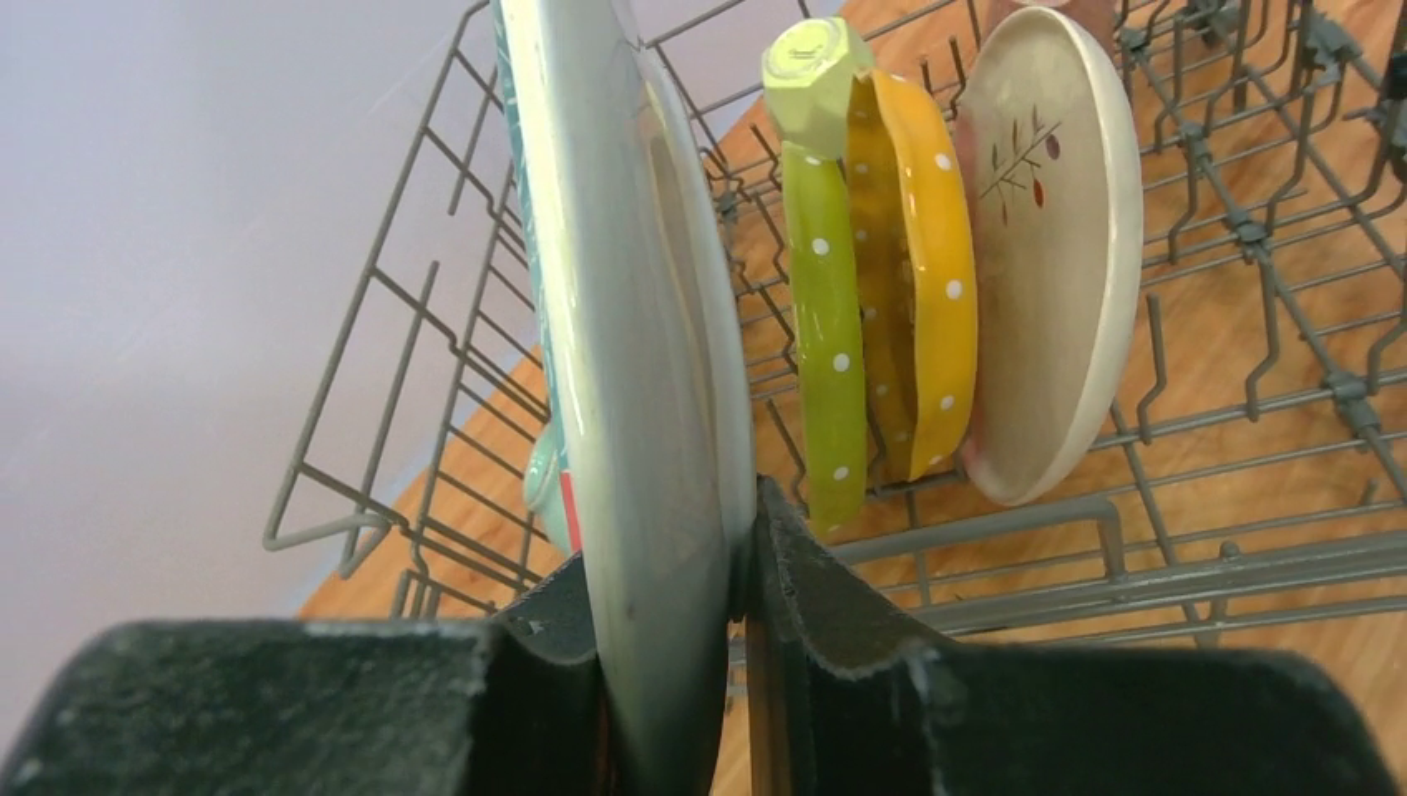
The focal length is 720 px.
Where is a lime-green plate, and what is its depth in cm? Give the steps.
Location: (813, 183)
Edge pixels: (812, 151), (843, 521)
Size in the image = √((843 − 812)² + (521 − 151)²) = 371 px
True size ≈ 16.0 cm
Depth = focal length × true size / size in the image = 720 × 16.0 / 371 = 31.1 cm
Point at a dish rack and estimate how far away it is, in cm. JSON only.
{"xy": [1286, 194], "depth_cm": 40.6}
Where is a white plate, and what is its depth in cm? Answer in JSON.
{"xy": [632, 286], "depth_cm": 7.9}
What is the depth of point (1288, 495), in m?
0.333
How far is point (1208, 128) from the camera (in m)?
0.437
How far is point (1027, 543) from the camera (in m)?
0.377
